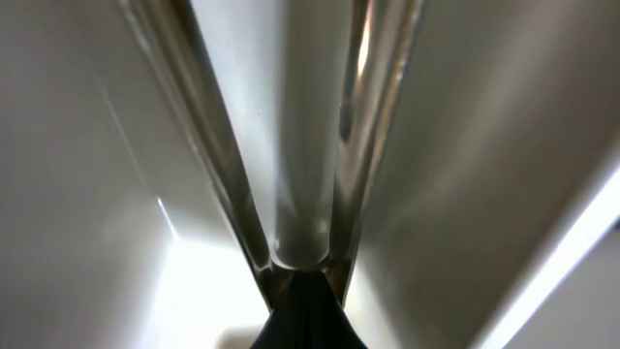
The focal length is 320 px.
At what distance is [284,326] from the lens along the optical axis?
0.062 meters

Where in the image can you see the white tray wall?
(485, 146)

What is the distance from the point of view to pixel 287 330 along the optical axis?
6.0 cm
